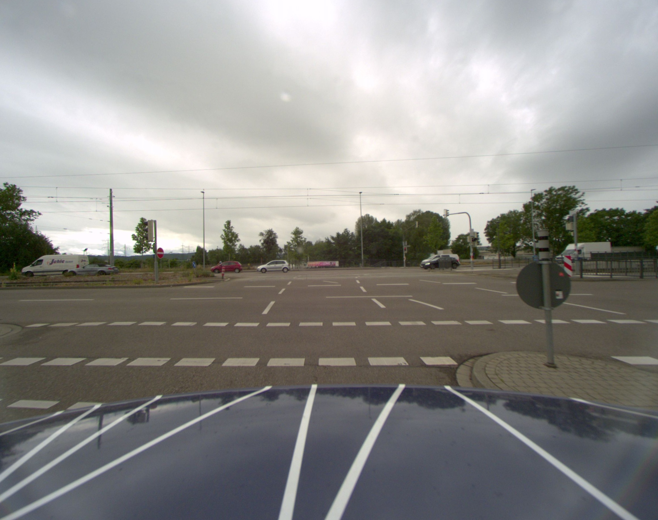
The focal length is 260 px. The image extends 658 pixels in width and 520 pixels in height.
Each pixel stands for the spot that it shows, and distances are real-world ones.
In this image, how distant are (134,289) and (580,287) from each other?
2040 cm

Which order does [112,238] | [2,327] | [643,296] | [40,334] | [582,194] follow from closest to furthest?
[40,334] → [2,327] → [643,296] → [112,238] → [582,194]

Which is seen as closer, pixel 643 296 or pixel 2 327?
pixel 2 327

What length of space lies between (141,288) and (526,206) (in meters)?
72.5

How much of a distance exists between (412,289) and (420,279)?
16.2ft

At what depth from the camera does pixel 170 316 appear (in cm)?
695

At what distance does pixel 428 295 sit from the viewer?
1017cm

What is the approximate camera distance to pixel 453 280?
15671 millimetres

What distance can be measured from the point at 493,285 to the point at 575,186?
63155 mm

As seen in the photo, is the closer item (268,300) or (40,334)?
(40,334)

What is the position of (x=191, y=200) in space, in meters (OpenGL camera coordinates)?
(-8.86, 3.80, -16.07)

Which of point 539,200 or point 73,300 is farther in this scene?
point 539,200

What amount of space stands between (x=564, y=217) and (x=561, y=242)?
18.4 feet

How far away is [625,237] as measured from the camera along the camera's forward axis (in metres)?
84.5

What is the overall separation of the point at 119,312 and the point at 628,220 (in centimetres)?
12438

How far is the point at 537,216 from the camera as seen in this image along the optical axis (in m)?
60.7

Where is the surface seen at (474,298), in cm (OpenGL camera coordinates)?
(517, -135, -961)

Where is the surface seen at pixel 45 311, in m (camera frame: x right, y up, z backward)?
(-9.01, -1.64, -7.75)

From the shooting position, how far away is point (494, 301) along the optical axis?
9136 millimetres

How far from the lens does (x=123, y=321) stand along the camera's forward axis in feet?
21.5

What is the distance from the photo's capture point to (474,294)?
1037 centimetres

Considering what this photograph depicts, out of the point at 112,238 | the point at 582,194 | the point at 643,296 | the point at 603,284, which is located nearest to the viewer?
the point at 643,296

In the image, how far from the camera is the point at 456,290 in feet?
37.5
